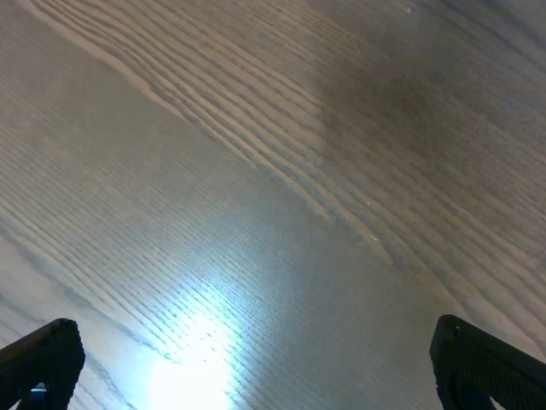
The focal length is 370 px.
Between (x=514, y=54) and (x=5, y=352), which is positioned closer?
(x=5, y=352)

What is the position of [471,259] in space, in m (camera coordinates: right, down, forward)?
(0.164, 0.045, 0.316)

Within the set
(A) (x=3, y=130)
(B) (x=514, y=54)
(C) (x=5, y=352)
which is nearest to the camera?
(C) (x=5, y=352)

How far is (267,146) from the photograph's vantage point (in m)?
0.326

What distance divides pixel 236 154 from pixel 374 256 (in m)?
0.149

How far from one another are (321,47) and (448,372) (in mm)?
293

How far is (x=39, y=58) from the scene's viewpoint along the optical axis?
1.108ft

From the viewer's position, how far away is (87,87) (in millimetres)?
335

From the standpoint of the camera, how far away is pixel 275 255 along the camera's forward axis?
0.325m

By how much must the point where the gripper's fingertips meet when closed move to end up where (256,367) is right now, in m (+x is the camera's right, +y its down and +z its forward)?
(-0.008, 0.110, 0.232)

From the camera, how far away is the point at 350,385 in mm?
322

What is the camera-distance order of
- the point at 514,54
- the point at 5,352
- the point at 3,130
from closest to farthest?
the point at 5,352
the point at 514,54
the point at 3,130

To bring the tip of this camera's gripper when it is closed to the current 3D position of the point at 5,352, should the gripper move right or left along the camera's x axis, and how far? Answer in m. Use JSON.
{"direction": "left", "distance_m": 0.045}

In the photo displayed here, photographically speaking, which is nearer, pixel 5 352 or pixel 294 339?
pixel 5 352

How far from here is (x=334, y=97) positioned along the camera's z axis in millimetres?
322

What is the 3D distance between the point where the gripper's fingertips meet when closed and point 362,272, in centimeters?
24.2

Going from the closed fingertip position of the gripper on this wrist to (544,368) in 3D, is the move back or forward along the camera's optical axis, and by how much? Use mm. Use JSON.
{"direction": "back", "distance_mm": 26}

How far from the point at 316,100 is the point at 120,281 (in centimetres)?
24.2

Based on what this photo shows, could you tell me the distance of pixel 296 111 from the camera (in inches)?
12.77

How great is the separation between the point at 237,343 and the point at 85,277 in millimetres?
155

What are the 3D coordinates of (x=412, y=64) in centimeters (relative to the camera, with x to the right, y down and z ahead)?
(11.7, -11.9, 31.9)

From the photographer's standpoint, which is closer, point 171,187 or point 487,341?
point 487,341

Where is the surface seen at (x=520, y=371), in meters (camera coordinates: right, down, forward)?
(0.044, 0.030, 0.068)

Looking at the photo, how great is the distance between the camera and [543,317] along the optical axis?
31.4 centimetres

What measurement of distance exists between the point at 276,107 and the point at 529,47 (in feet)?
0.691

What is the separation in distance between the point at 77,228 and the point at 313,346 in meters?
0.242

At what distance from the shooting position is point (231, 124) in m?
0.327
